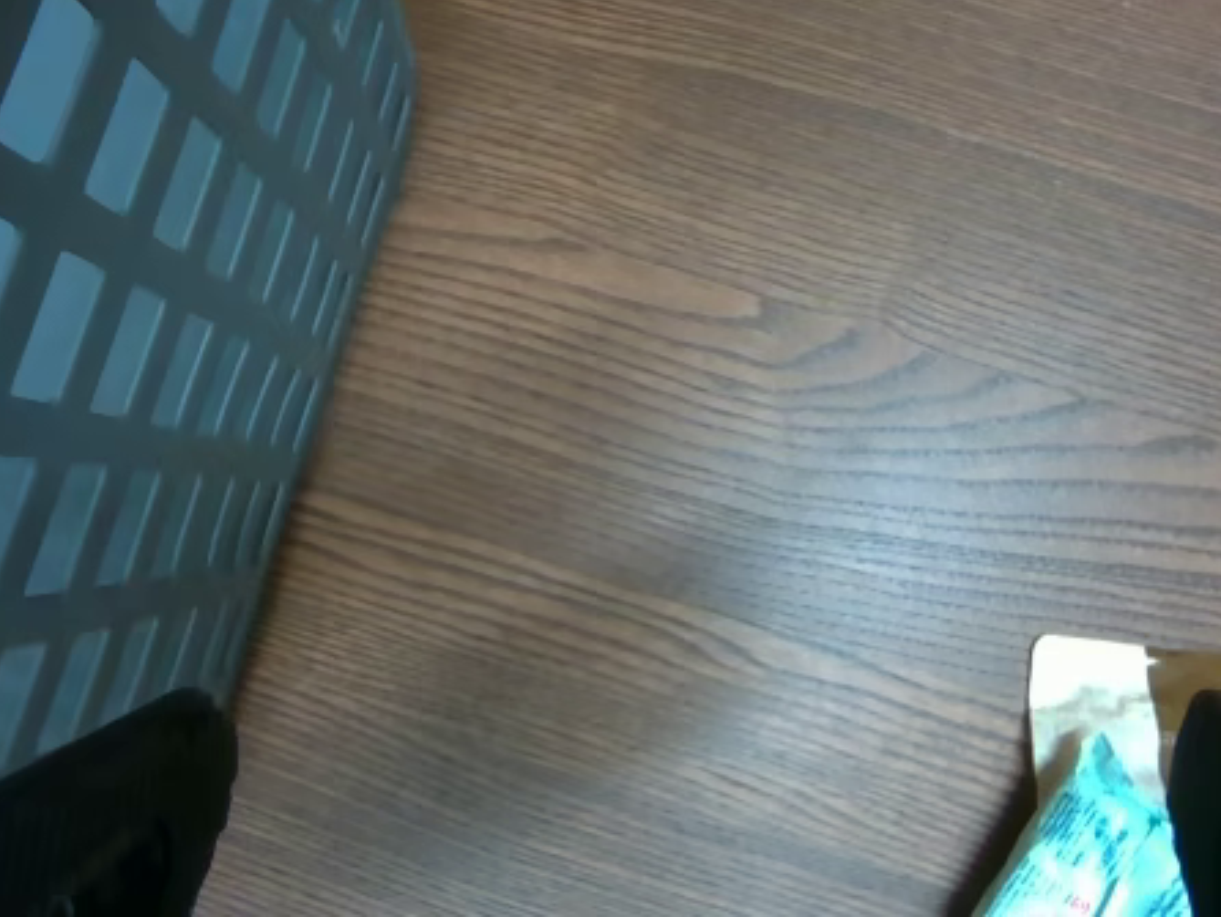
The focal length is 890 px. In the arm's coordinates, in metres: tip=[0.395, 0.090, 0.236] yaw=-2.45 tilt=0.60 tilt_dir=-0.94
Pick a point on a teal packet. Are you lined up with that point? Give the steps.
Teal packet: at (1096, 852)
Going straight down, the gripper lands at: (657, 610)
Gap right in the image ≈ 0.148 m
Gap up in the image ≈ -0.078 m
Image right, in the arm's axes = (cos(yaw), sin(yaw)) = (cos(-2.45), sin(-2.45)) = (-0.770, -0.638)
Image up, in the arm's axes = (-sin(yaw), cos(yaw)) = (0.638, -0.770)
Move = gap right × image right + gap up × image up = 0.148 × (-0.770, -0.638) + (-0.078) × (0.638, -0.770) = (-0.164, -0.034) m
Target = tip + move = (0.395, 0.090) + (-0.164, -0.034) = (0.231, 0.056) m
Length of the move = √((-0.164)² + (-0.034)²) = 0.167 m
Lined up (within 0.02 m)? 0.167 ≥ 0.02, so no
